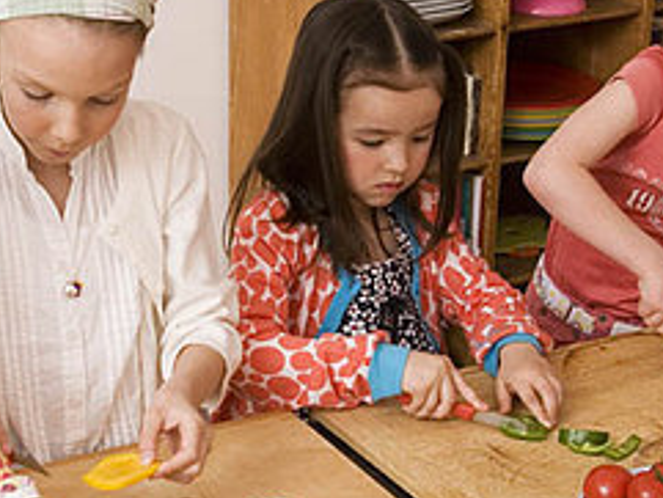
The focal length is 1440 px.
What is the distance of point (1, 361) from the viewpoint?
6.08ft

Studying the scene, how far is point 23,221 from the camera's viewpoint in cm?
183

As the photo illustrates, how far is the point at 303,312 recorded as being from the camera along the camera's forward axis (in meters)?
2.09

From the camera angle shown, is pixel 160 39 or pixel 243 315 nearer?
pixel 243 315

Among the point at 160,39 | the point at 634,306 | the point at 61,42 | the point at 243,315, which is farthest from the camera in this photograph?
the point at 160,39

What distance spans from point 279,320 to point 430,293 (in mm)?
283

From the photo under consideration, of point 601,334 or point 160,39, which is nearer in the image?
point 601,334

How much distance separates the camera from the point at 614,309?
2.42 meters

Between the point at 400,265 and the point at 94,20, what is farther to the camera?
the point at 400,265

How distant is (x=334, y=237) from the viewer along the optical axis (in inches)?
81.0

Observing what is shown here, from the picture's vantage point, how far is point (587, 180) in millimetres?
2200

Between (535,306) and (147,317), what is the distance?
89 centimetres

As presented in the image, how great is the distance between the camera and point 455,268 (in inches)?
86.2

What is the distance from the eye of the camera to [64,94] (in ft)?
5.34

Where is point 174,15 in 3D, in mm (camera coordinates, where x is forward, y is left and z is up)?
(3327, 362, 537)

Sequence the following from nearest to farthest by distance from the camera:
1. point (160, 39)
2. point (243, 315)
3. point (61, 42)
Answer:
point (61, 42) → point (243, 315) → point (160, 39)

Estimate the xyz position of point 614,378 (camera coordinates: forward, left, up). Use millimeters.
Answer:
(2009, -390, -179)

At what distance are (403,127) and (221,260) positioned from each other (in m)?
0.31

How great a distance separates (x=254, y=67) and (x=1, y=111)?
5.17ft

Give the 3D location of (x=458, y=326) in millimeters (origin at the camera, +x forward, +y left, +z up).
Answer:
(2244, -195, -120)

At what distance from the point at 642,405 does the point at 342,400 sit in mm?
400

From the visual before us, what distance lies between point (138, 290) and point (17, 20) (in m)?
0.42

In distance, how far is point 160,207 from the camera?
190 cm
